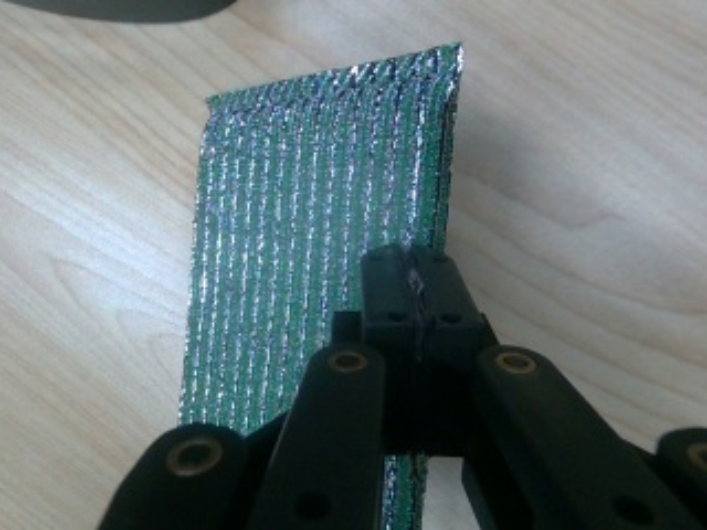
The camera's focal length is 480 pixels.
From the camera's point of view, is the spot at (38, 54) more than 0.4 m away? No
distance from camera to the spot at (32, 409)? 0.175 m
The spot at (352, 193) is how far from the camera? 0.134 m
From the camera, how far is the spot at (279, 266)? 0.151 m
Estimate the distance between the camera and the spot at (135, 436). 0.173 m
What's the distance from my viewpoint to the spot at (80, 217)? 0.175 m
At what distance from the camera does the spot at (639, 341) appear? 0.161 m
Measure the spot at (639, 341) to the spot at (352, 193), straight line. 0.111 m
